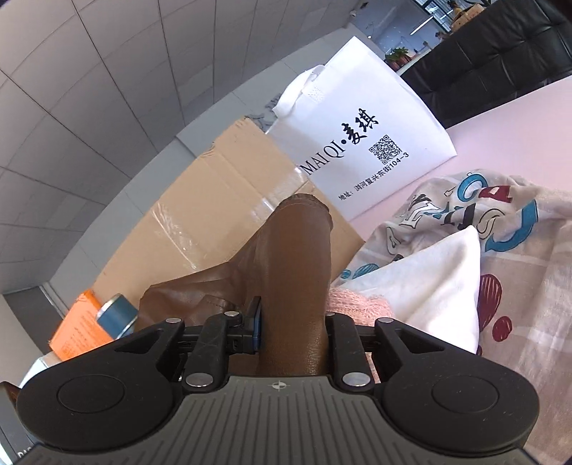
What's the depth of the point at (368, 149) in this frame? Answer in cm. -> 41.6 cm
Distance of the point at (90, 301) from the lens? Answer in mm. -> 387 mm
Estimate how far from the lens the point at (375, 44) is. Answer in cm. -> 426.9 cm
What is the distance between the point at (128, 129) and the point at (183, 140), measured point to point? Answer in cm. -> 116.3 cm
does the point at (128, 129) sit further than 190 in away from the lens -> no
